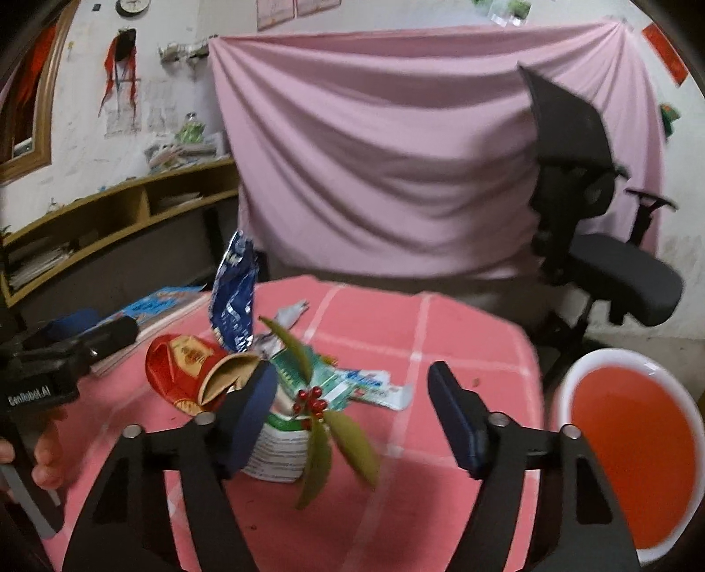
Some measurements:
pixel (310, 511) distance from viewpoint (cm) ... 10.9
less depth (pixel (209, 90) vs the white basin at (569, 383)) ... white basin at (569, 383)
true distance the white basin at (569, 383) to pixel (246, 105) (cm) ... 123.2
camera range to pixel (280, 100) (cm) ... 80.7
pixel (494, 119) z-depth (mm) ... 664
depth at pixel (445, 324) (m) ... 0.257
